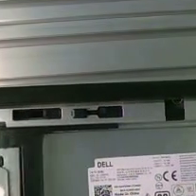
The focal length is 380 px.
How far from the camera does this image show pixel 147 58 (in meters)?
0.385

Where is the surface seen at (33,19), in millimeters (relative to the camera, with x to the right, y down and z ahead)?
(-65, -78, 386)

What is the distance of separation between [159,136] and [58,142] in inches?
2.29

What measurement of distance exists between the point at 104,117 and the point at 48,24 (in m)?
0.205

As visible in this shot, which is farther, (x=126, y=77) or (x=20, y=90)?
(x=126, y=77)

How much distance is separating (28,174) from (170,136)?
0.083 meters

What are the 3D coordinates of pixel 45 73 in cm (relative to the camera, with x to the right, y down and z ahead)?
(-5.2, -2.4, 37.8)

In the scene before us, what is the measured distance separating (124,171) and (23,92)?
0.072 m

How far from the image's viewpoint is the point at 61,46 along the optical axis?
0.383m

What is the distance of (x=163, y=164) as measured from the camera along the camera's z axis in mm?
213

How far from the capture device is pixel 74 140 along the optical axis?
0.696 feet

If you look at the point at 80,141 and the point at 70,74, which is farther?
the point at 70,74

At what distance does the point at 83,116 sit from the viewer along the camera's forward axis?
20.5 centimetres

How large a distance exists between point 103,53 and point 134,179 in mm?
195

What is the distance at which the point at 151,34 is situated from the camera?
1.274 feet

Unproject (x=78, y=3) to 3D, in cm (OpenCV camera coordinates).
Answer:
(-2.0, -9.4, 39.0)

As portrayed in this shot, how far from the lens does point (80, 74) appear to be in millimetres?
380

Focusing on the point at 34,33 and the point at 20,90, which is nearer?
the point at 20,90

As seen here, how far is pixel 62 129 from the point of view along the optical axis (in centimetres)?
21.0

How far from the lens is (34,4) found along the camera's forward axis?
38.8 cm

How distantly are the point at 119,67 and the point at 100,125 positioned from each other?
18.0cm
